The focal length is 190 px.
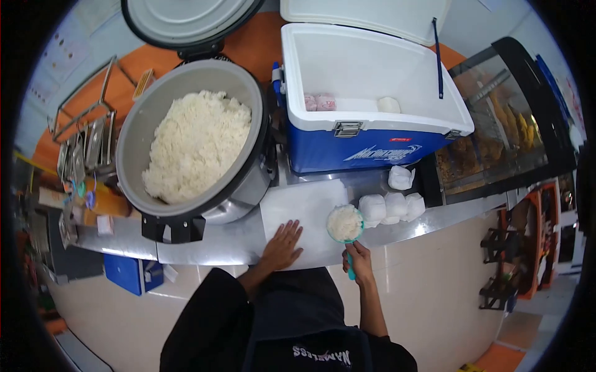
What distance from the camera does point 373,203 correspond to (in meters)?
0.551

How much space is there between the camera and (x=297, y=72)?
314mm

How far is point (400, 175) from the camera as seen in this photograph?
2.015 feet

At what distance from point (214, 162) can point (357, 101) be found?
1.866ft

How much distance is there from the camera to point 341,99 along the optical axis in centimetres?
66.2

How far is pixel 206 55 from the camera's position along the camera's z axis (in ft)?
1.094

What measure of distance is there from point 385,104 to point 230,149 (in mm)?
584

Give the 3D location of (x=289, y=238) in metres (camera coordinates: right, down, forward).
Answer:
(-0.037, 0.156, 0.574)

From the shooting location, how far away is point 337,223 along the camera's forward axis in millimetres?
473

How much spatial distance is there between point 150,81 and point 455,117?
1.034m

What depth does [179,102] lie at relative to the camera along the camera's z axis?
1.342ft

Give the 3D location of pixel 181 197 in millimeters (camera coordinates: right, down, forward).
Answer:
(-251, 20, 340)

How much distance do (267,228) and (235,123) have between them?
0.335m

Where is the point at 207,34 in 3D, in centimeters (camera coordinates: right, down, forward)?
(-21.3, -34.8, 28.4)

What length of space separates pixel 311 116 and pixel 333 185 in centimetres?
36.1

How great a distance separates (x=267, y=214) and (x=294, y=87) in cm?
40.2

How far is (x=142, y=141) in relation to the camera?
35.2 cm

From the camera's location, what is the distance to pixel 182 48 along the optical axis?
294 mm
